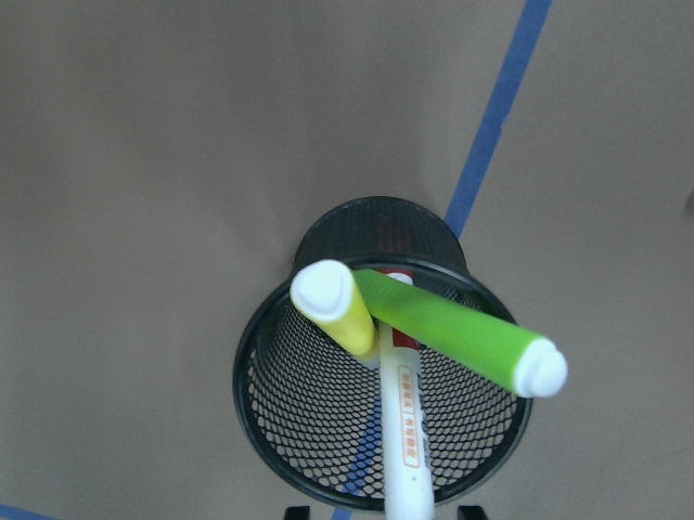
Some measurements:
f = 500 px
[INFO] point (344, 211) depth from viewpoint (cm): 22.3
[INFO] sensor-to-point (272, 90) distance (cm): 21.5
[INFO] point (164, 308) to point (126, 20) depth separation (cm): 4.2
